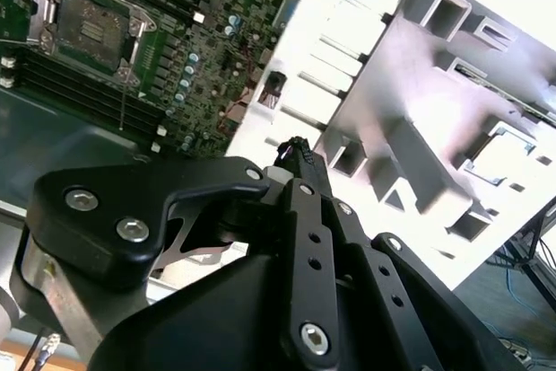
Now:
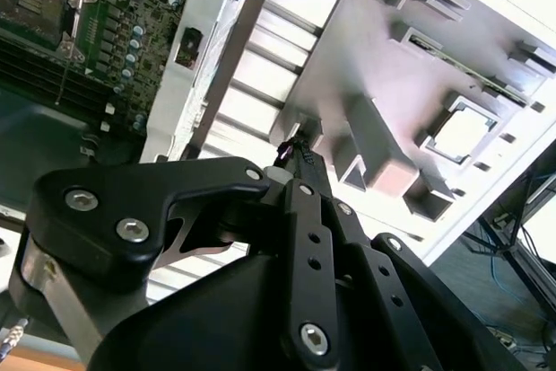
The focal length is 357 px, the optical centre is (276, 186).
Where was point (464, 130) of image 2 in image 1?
[503, 154]
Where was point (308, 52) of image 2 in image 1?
[353, 78]
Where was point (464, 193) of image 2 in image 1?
[497, 213]
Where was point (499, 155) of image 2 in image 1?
[534, 177]
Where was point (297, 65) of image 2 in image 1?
[341, 89]
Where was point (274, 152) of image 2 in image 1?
hidden
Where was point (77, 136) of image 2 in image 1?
[129, 156]
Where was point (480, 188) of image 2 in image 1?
[513, 208]
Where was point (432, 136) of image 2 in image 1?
[471, 160]
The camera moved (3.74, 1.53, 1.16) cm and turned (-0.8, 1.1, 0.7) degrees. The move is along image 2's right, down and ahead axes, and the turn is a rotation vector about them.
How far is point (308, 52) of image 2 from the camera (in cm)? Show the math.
Match in image 1: (353, 78)
Lens distortion: small
Without the rotation = (353, 78) rotated by (0.8, -1.1, -0.7) degrees = (345, 72)
Shift in x = 345 - 308 = 37 px
Pixels from centre = 345 - 276 = 69 px
Depth = (focal length * move right - pixels from centre * move ahead) / shift = (357 * 3.74 - 69 * 1.16) / 37 = (1335.18 - 80.04) / 37 = 1255.14 / 37 = 33.9 cm
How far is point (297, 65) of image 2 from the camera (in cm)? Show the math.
Match in image 1: (341, 89)
Lens distortion: small
Without the rotation = (341, 89) rotated by (0.8, -1.1, -0.7) degrees = (333, 83)
Shift in x = 333 - 297 = 36 px
Pixels from centre = 333 - 276 = 57 px
Depth = (focal length * move right - pixels from centre * move ahead) / shift = (357 * 3.74 - 57 * 1.16) / 36 = (1335.18 - 66.12) / 36 = 1269.06 / 36 = 35.3 cm
